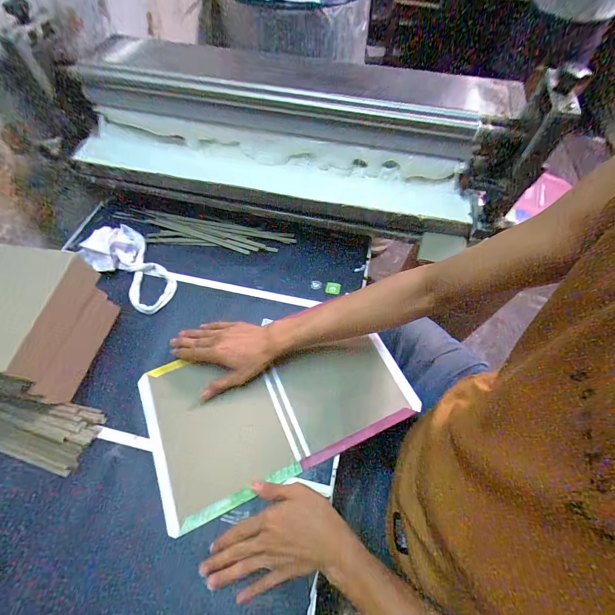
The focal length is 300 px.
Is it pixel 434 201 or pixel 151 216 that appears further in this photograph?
pixel 151 216

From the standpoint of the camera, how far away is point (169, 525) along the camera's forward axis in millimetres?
403

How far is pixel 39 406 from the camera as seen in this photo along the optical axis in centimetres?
45.6

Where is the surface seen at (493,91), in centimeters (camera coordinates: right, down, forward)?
(38.7, -44.9, 63.2)

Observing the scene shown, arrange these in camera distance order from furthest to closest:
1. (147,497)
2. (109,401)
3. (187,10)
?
(187,10), (109,401), (147,497)

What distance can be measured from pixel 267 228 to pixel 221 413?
1.267 feet

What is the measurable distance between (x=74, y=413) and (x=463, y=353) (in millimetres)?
667

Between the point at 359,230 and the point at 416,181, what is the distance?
0.144 m

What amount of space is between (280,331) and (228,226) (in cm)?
30.7

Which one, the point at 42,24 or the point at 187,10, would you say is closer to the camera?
the point at 42,24

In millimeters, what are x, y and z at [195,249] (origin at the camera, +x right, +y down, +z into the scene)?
(-236, -123, 642)

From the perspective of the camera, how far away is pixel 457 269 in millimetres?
395

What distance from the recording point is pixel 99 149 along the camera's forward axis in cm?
66.1

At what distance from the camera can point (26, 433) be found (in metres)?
0.446

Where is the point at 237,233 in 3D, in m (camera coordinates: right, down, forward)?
(-0.148, -0.156, 0.643)

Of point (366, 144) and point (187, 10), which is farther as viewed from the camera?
point (187, 10)

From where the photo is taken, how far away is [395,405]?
1.560ft

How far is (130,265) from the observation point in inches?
23.35

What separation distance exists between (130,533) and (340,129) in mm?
693

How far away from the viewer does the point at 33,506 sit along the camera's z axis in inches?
16.27

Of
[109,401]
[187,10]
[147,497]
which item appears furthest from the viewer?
[187,10]

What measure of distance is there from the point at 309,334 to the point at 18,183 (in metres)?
0.686

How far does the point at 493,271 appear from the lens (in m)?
0.381
